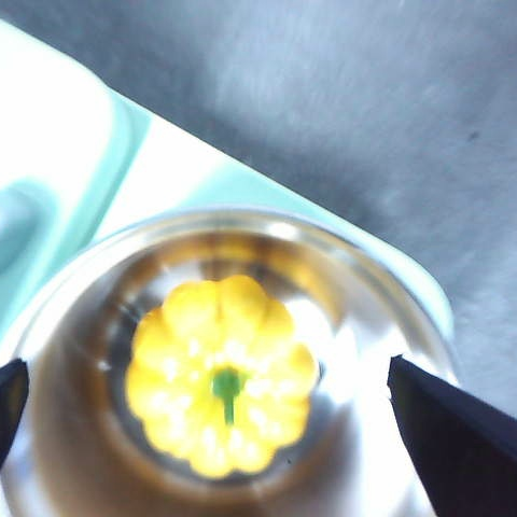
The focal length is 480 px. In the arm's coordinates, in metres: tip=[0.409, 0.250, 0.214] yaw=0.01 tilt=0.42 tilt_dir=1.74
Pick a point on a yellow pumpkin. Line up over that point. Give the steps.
Yellow pumpkin: at (222, 391)
Where the gripper would land: (219, 341)
Gap right in the image ~ 0.001 m
Gap up in the image ~ -0.019 m
Image right, in the arm's axes = (cos(yaw), sin(yaw)) = (cos(0.01), sin(0.01)) = (1.000, 0.010)
Image up, in the arm's axes = (-sin(yaw), cos(yaw)) = (-0.010, 1.000)
Move = gap right * image right + gap up * image up = 0.001 * (1.000, 0.010) + (-0.019) * (-0.010, 1.000) = (0.001, -0.019) m
Goal = tip + move = (0.409, 0.250) + (0.001, -0.019) = (0.410, 0.231) m
Distance to move = sqrt(0.001**2 + (-0.019)**2) = 0.019 m
Lined up to begin with (within 0.02 m)? 0.019 < 0.02, so yes
